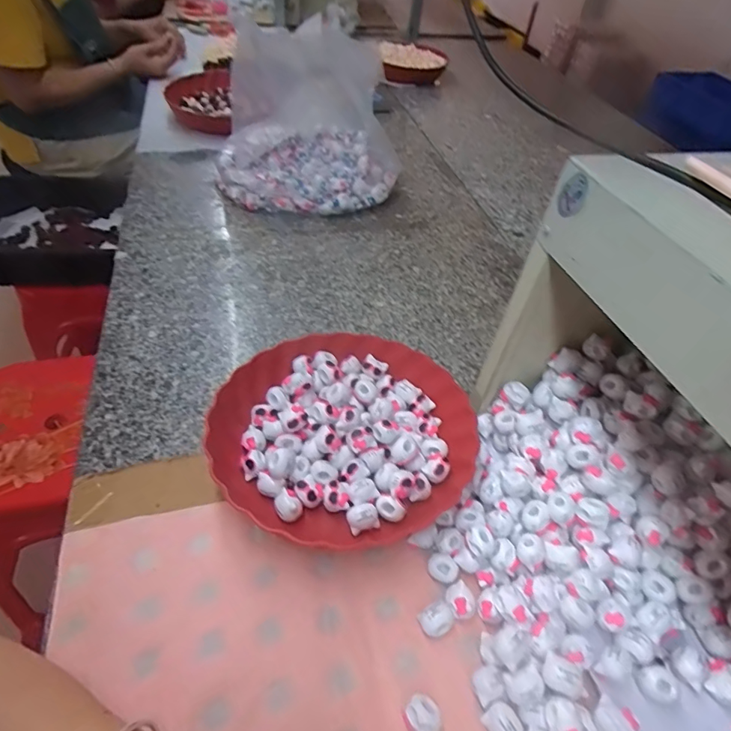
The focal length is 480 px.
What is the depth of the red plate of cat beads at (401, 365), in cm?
46.9
